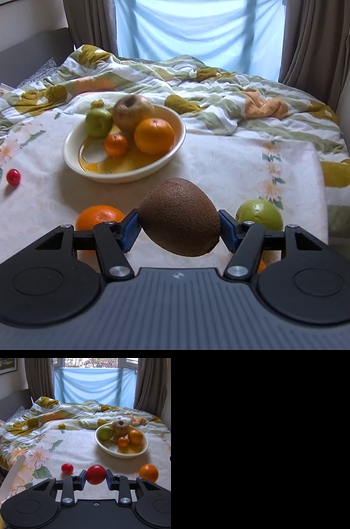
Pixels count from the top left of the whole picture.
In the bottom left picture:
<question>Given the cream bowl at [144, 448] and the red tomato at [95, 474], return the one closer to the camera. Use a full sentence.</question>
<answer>Looking at the cream bowl at [144, 448] and the red tomato at [95, 474], what sits nearer the lens is the red tomato.</answer>
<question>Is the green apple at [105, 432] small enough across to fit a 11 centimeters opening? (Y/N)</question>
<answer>Y</answer>
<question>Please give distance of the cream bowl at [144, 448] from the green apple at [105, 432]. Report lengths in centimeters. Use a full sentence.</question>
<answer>Going straight from the cream bowl at [144, 448] to the green apple at [105, 432] covers 14.7 centimeters.</answer>
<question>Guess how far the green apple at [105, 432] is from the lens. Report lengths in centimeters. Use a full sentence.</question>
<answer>Relative to the camera, the green apple at [105, 432] sits at a depth of 33.7 centimeters.</answer>
